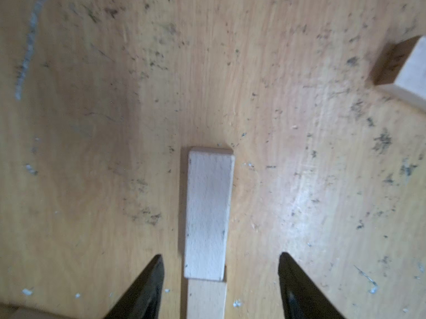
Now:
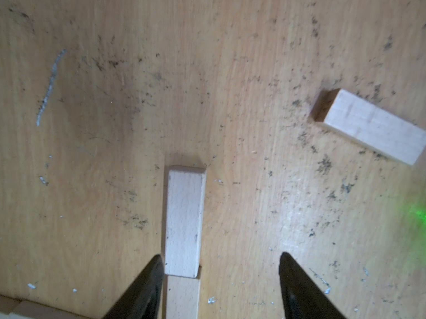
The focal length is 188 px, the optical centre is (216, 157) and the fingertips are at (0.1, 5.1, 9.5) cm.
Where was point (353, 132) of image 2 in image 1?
out of view
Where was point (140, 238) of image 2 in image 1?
[153, 235]
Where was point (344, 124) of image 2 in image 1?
[420, 85]
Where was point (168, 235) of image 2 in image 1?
[188, 232]
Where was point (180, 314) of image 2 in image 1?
out of view
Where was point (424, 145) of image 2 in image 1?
out of view
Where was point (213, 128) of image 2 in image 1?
[243, 98]
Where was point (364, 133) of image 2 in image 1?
out of view
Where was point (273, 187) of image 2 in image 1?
[317, 170]
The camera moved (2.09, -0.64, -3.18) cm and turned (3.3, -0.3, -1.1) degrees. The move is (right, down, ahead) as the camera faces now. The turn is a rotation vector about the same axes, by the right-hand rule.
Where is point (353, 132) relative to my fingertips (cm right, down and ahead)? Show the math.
Match in image 1: out of view, so can't triangulate
Depth by eye ≈ 13.6 cm
Right of the camera = (x - centre x) · depth / focal length = (353 - 216) · 13.6 / 188 = 9.9 cm
Down from the camera = (y - centre y) · depth / focal length = (132 - 157) · 13.6 / 188 = -1.8 cm
Offset = (right, down, depth) - fingertips = (9.9, -1.8, 13.6) - (0.1, 5.1, 9.5) = (9.8, -6.9, 4.1) cm
Would the fingertips close on that exact spot? no
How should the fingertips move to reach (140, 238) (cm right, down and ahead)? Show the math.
Match in image 1: (153, 235)
Lens distortion: small
With the camera's turn undone = (153, 235) rotated by (-3.3, 0.3, 1.1) degrees = (151, 247)
Shift in x = 151 - 140 = 11 px
Pixels from centre = 151 - 216 = -65 px
Depth = (focal length · move right - pixels from centre · move ahead) / shift = (188 · 2.09 - (-65) · (-3.18)) / 11 = (392.92 - 206.7) / 11 = 186.22 / 11 = 16.9 cm
Right of the camera ≈ -6.8 cm
Down from the camera ≈ 6.8 cm
Offset = (right, down, depth) - fingertips = (-6.8, 6.8, 16.9) - (0.1, 5.1, 9.5) = (-6.9, 1.7, 7.4) cm
Would the fingertips close on that exact spot? no
